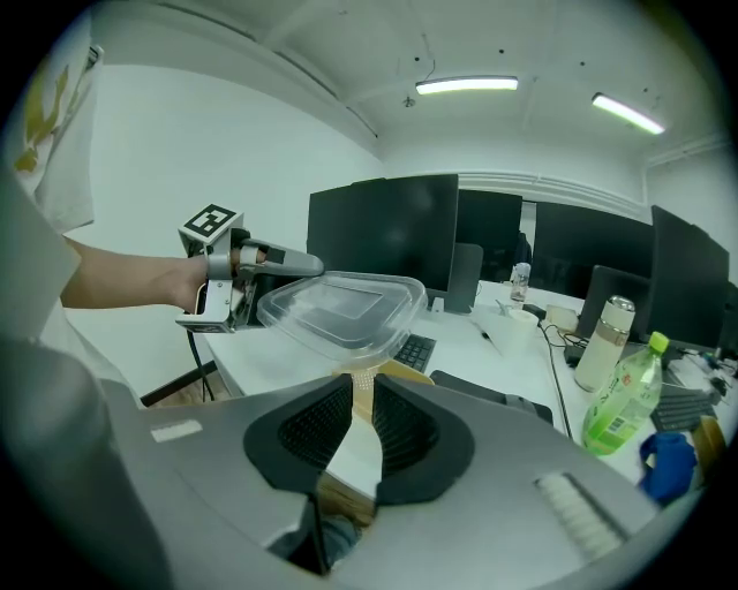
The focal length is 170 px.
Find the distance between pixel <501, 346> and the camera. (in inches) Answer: about 14.8 in
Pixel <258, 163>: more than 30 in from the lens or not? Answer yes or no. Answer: yes
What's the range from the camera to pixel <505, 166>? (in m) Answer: about 1.820 m
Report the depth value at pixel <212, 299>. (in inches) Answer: about 6.0 in
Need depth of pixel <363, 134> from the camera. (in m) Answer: about 2.451 m
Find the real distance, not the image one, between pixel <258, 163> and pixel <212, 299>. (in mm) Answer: about 1839 mm
